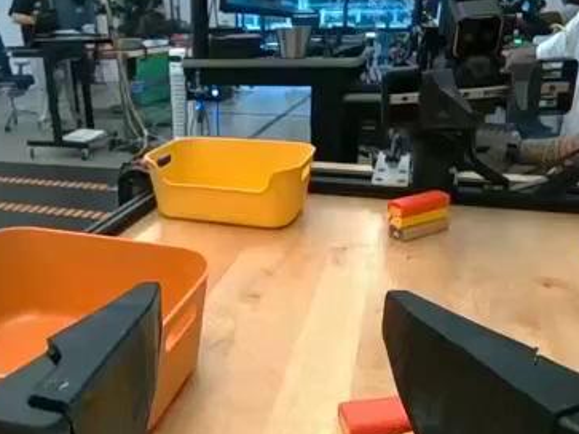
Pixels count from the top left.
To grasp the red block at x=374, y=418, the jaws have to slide right.
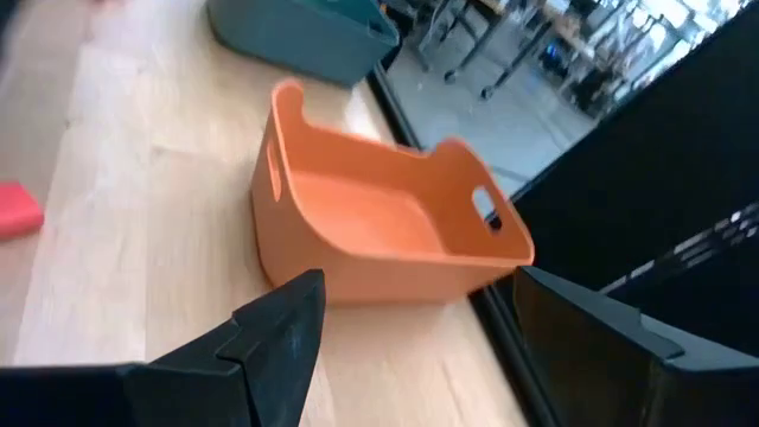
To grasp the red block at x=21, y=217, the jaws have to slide left.
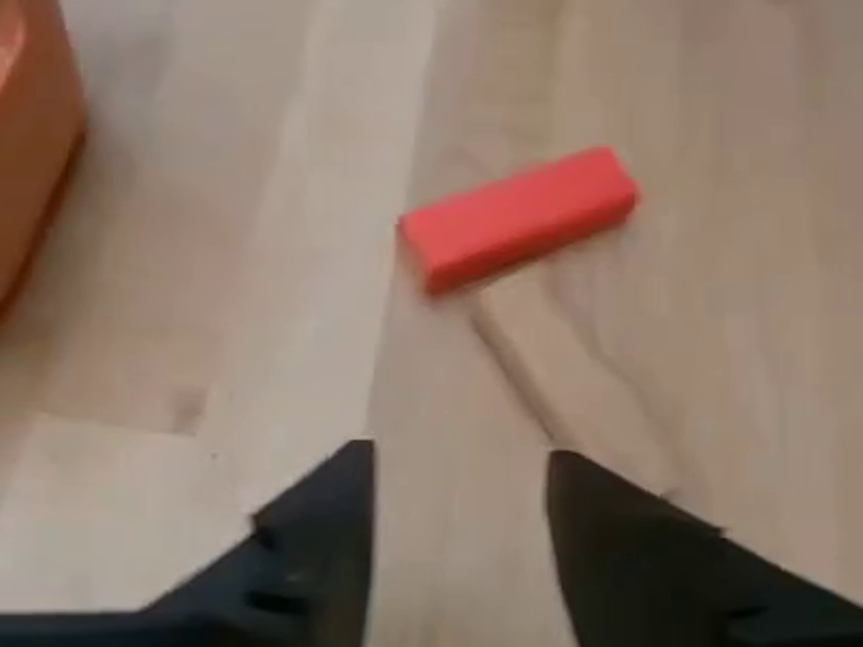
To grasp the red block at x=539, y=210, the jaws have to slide right.
